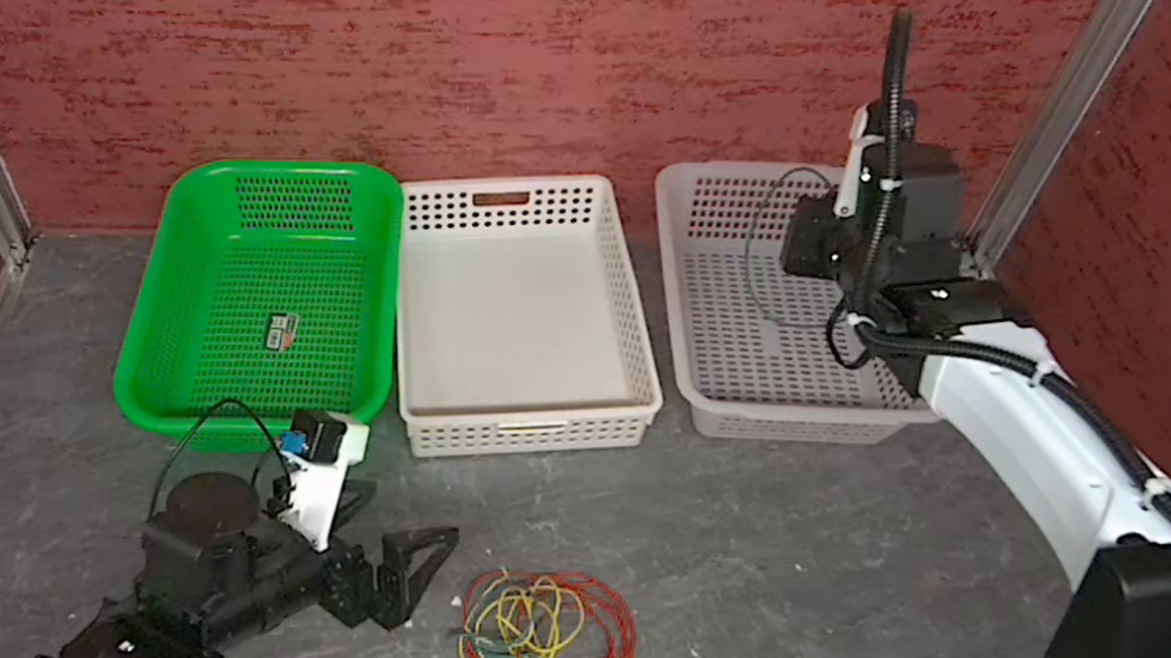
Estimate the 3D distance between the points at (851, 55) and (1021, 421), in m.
0.633
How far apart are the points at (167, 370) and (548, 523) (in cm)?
43.1
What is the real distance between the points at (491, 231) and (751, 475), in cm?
42.5
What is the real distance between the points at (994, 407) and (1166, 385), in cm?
53.6
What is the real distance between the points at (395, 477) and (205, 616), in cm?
41.7
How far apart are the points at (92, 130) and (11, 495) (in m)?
0.422
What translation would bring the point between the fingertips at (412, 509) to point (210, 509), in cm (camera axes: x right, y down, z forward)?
-11.7, -2.9, -17.0
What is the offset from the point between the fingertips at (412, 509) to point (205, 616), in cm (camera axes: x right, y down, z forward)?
-11.9, 3.5, -17.4
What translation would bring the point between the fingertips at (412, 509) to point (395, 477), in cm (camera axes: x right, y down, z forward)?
-2.7, 0.7, 23.2
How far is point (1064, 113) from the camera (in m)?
1.127
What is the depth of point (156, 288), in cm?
106.4
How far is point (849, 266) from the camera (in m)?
0.743
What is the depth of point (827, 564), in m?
0.978
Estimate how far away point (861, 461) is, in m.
1.045
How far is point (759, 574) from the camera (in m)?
0.965
